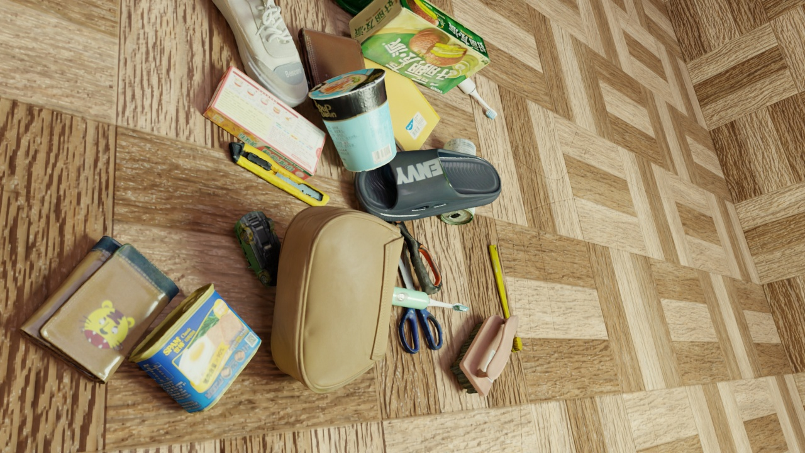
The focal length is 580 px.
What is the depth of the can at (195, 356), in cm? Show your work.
Opposite edges: (162, 388), (237, 314)
Actual span parallel to the image plane ≈ 10.6 cm
Apparent span = sqrt((237 - 162)^2 + (388 - 314)^2) = 105 px
Depth = focal length * actual span / apparent span = 580 * 10.6 / 105 = 58.6 cm
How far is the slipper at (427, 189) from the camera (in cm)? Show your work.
Opposite edges: (356, 196), (496, 170)
Actual span parallel to the image plane ≈ 21.5 cm
Apparent span = sqrt((496 - 356)^2 + (196 - 170)^2) = 142 px
Depth = focal length * actual span / apparent span = 580 * 21.5 / 142 = 87.8 cm
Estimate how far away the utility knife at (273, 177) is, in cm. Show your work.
Opposite edges: (229, 146), (327, 202)
Actual span parallel to the image plane ≈ 14.6 cm
Apparent span = sqrt((327 - 229)^2 + (202 - 146)^2) = 113 px
Depth = focal length * actual span / apparent span = 580 * 14.6 / 113 = 74.9 cm
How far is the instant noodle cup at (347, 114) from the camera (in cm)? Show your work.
Opposite edges: (341, 74), (377, 168)
Actual span parallel to the image plane ≈ 14.1 cm
Apparent span = sqrt((377 - 341)^2 + (168 - 74)^2) = 101 px
Depth = focal length * actual span / apparent span = 580 * 14.1 / 101 = 81.0 cm
